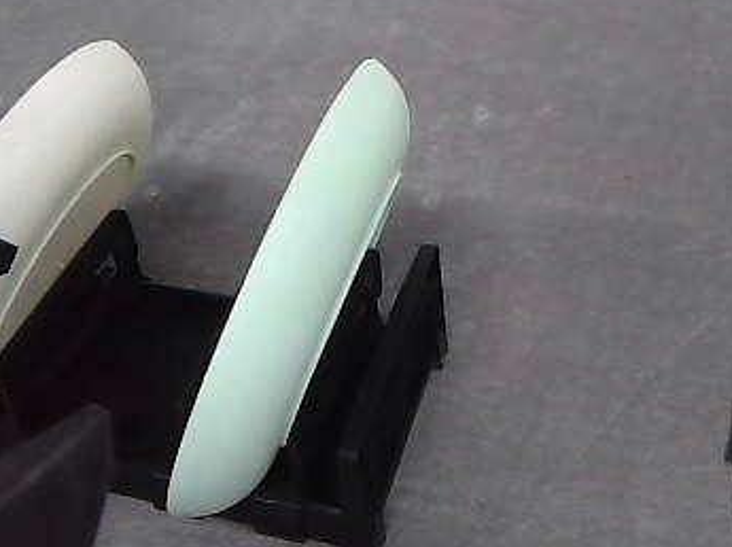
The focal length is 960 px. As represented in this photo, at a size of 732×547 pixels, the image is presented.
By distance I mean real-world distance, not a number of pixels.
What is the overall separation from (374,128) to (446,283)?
0.194m

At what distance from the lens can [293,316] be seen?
12.48 inches

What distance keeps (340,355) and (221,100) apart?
11.61 inches

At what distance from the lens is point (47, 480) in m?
0.097

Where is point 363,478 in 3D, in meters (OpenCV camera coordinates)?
(-0.001, 0.079, 0.379)

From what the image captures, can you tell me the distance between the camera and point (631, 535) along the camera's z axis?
41.3 centimetres

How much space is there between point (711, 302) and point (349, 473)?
8.96 inches

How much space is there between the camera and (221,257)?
0.555m

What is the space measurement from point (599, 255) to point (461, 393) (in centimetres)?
11.8

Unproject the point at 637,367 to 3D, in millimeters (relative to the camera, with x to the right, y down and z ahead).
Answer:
(134, 46, 470)

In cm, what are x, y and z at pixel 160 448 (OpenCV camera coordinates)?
(-9.5, 8.1, 46.1)

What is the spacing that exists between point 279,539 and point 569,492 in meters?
0.129

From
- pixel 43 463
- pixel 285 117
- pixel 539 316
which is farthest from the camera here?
pixel 285 117

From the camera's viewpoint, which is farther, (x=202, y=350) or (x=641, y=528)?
(x=202, y=350)

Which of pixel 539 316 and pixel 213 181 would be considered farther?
pixel 213 181

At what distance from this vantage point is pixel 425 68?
66.0cm

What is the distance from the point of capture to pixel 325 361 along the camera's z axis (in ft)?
1.321

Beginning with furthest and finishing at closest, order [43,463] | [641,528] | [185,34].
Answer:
1. [185,34]
2. [641,528]
3. [43,463]

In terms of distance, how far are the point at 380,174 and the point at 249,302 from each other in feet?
0.241

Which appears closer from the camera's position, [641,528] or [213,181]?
[641,528]

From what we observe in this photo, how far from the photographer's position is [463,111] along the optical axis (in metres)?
0.622

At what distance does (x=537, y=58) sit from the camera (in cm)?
65.5

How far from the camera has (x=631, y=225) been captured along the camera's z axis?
536 millimetres
